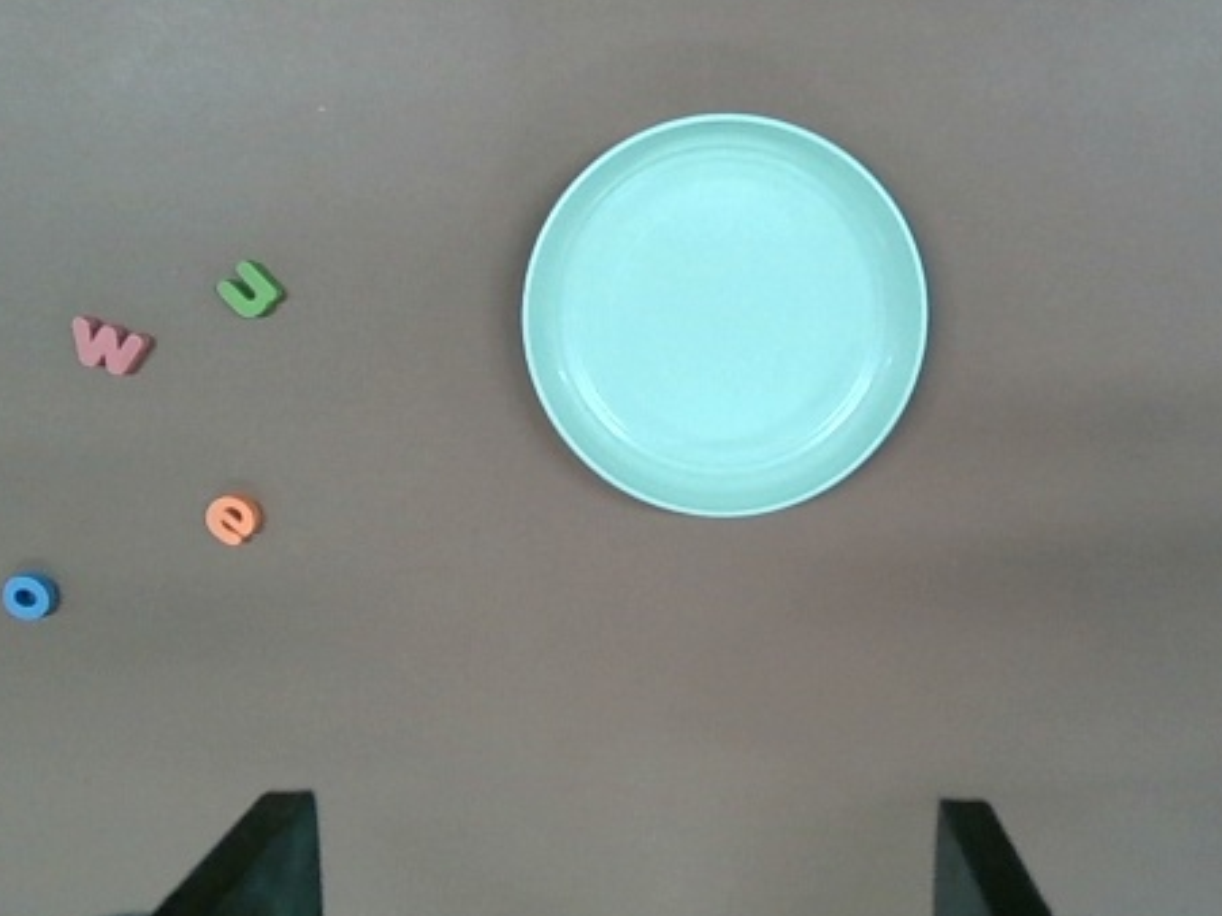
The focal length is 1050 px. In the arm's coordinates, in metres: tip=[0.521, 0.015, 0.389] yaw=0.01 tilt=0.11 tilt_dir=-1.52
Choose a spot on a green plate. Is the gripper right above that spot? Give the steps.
Green plate: pixel (727, 315)
Spot straight below the gripper: (673, 389)
Offset right in the image ≈ 0.028 m
Offset up in the image ≈ 0.038 m
Image right, in the arm's axes = (cos(yaw), sin(yaw)) = (cos(0.01), sin(0.01)) = (1.000, 0.010)
Image up, in the arm's axes = (-sin(yaw), cos(yaw)) = (-0.010, 1.000)
Move = offset right × image right + offset up × image up = 0.028 × (1.000, 0.010) + 0.038 × (-0.010, 1.000) = (0.028, 0.038) m
New position = tip + move = (0.521, 0.015) + (0.028, 0.038) = (0.549, 0.053) m
Distance to move = √(0.028² + 0.038²) = 0.047 m
Lined up (within 0.02 m)? 0.047 ≥ 0.02, so no
